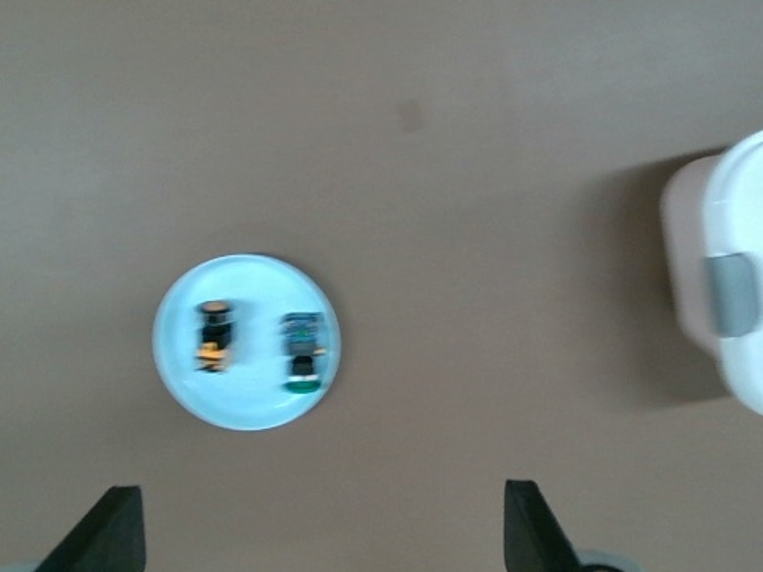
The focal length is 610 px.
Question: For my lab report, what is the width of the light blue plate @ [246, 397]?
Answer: 19.2 centimetres

